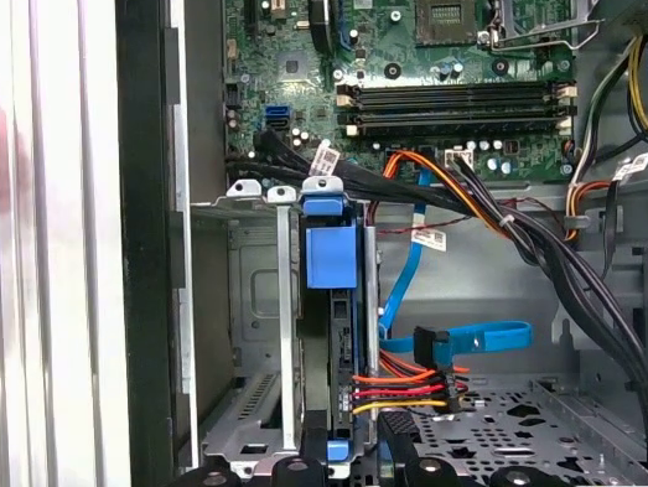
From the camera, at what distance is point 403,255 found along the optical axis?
36.6 centimetres

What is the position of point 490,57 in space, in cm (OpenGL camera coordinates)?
(11.7, 13.1, -34.5)

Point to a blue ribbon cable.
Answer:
[476,337]

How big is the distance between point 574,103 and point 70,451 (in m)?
0.464

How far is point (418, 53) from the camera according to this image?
13.69 inches

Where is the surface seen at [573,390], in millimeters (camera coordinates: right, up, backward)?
(177, -105, -348)

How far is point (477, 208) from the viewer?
293 millimetres

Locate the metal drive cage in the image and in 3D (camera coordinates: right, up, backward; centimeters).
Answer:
(286, 326), at (-1.6, -3.6, -21.6)

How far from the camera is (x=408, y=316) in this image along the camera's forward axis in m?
0.367

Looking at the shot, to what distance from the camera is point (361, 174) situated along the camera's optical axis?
0.926ft

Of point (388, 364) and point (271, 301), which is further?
point (271, 301)

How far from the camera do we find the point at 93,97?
381mm

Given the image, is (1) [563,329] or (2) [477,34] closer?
(1) [563,329]

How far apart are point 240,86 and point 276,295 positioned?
6.08 inches

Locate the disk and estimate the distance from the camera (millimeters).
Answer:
[331,314], 217 millimeters

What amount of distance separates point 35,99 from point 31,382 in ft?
0.735

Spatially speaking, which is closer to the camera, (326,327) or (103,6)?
(326,327)

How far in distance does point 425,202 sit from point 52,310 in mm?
299

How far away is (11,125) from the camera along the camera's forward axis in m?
0.385

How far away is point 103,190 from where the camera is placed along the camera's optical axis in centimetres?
38.1
